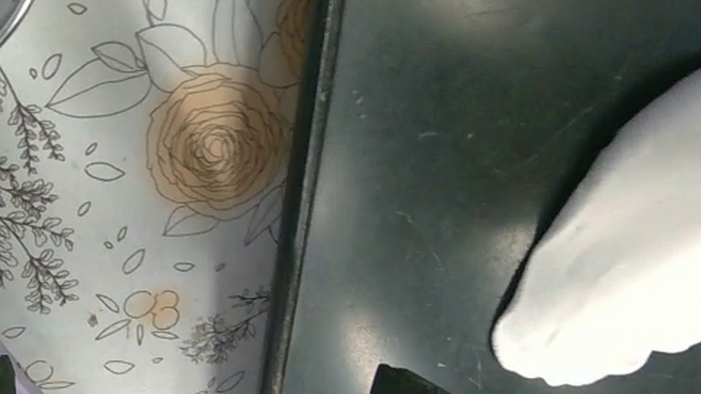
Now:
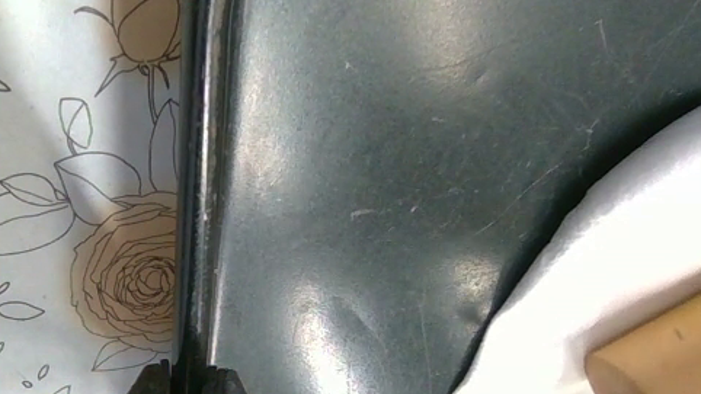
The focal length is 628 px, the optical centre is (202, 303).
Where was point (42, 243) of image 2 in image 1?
[124, 107]
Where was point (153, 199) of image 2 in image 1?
[216, 70]
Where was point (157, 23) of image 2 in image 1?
out of view
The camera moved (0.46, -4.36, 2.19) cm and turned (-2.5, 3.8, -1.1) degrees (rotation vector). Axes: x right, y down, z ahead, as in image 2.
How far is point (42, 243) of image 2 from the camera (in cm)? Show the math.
In image 1: (124, 107)
Lens distortion: small
Without the rotation = (124, 107) rotated by (2.5, -3.8, 1.1) degrees = (84, 72)
Shift in y = 72 − 243 = -171 px
Pixels from centre = 72 − 303 = -231 px
Depth = (focal length × move down − pixels from centre × move ahead) / shift = (628 × (-4.36) − (-231) × 2.19) / (-171) = (-2738.08 − (-505.89)) / (-171) = -2232.19 / (-171) = 13.1 cm
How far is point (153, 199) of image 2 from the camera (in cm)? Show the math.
In image 1: (216, 70)
Lens distortion: small
Without the rotation = (216, 70) rotated by (2.5, -3.8, 1.1) degrees = (179, 38)
Shift in y = 38 − 199 = -161 px
Pixels from centre = 38 − 303 = -265 px
Depth = (focal length × move down − pixels from centre × move ahead) / shift = (628 × (-4.36) − (-265) × 2.19) / (-161) = (-2738.08 − (-580.35)) / (-161) = -2157.73 / (-161) = 13.4 cm
